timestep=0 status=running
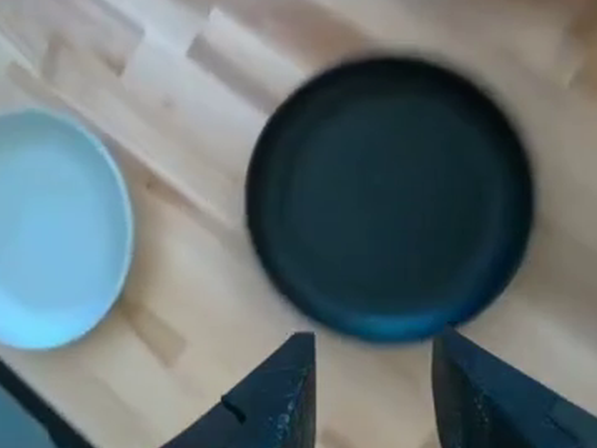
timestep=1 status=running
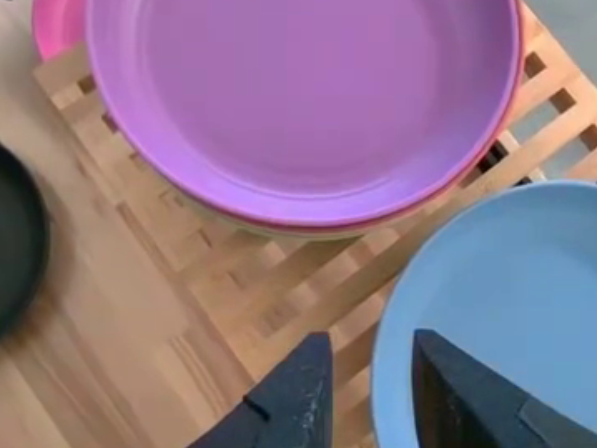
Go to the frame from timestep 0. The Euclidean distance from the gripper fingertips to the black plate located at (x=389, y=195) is 28 cm.
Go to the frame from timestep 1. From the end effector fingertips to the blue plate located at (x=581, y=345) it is 20 cm.
